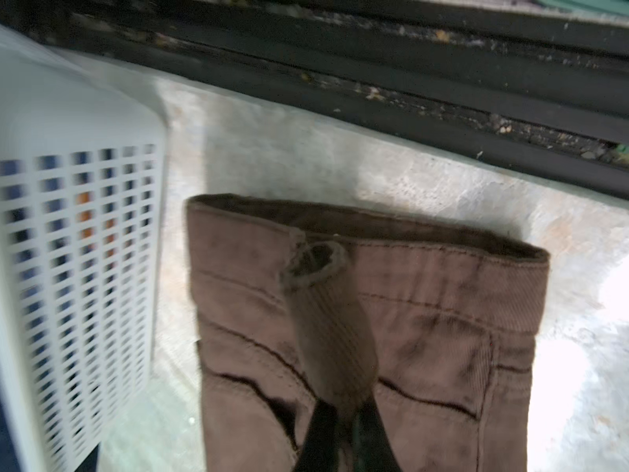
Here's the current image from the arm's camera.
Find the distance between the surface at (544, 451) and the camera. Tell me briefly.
The surface at (544, 451) sits about 13.2 cm away.
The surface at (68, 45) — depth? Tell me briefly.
The surface at (68, 45) sits about 25.5 cm away.
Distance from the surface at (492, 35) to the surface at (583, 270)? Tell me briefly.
Best guess: 12.5 cm.
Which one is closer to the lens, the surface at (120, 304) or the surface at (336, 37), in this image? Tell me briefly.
Going with the surface at (336, 37).
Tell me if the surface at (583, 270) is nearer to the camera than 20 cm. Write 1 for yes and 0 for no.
1
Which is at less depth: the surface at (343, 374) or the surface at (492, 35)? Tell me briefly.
It's the surface at (343, 374).
